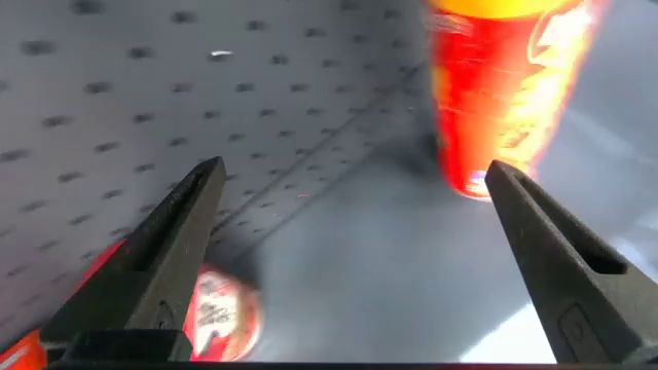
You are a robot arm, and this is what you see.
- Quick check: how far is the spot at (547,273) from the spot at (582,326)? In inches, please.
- The distance is about 0.6 in.
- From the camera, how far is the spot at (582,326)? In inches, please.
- Somewhere near 3.1 in.
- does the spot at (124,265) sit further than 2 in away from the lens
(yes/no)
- Yes.
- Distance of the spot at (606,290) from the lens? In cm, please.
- 7.3 cm, roughly.
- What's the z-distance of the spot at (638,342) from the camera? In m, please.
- Looks like 0.064 m.
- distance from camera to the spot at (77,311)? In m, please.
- 0.067 m, roughly.
